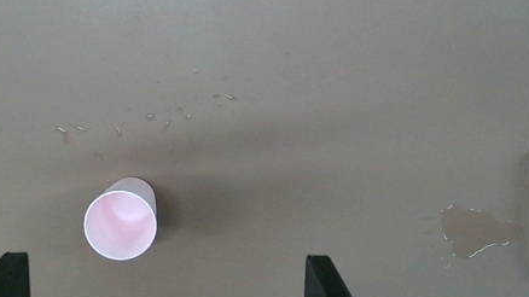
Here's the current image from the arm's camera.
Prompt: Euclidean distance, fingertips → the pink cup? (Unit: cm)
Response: 41.2

